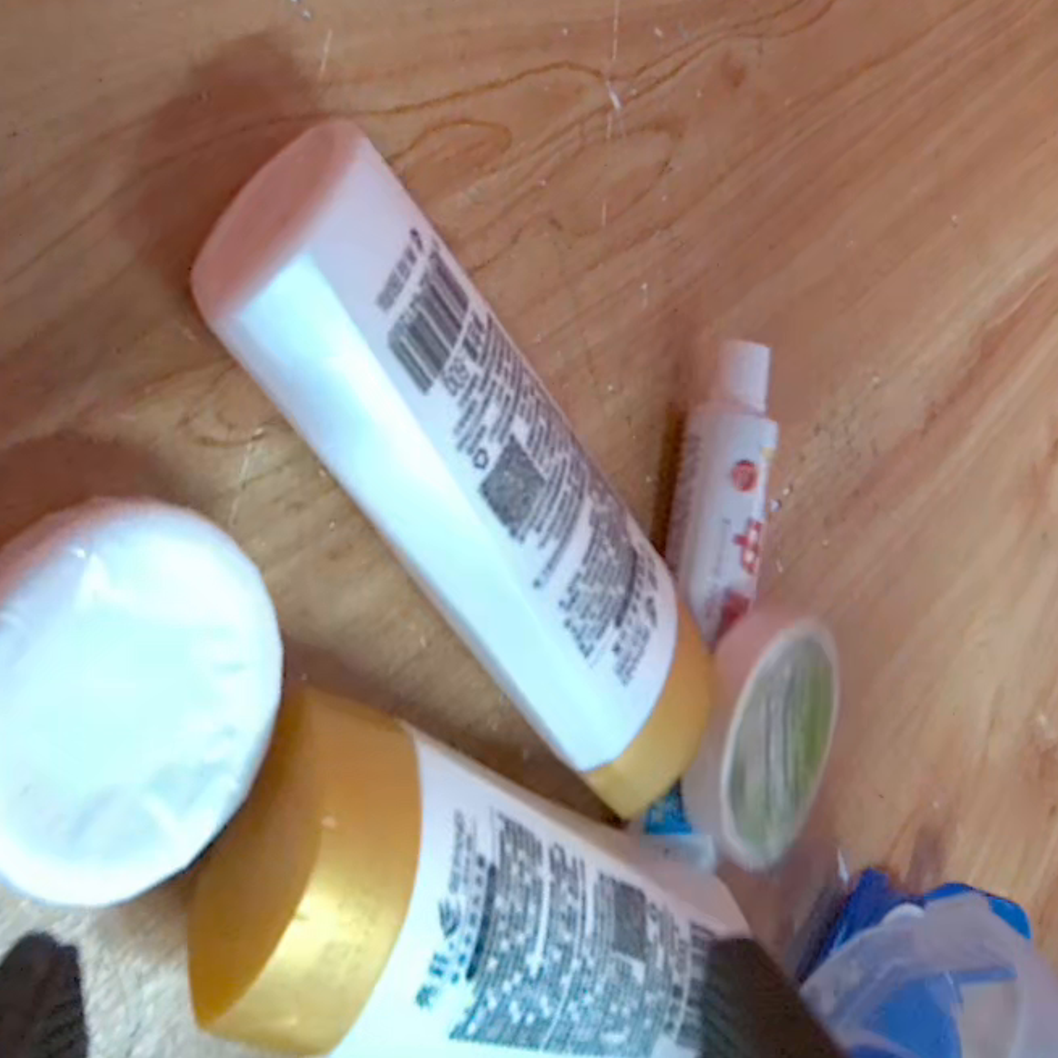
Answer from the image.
To grasp the white tube at (335,291), the gripper must open about 31 millimetres.
The span of the white tube at (335,291) along its longest direction is 119 millimetres.
The image puts the white tube at (335,291) at a depth of 139 millimetres.
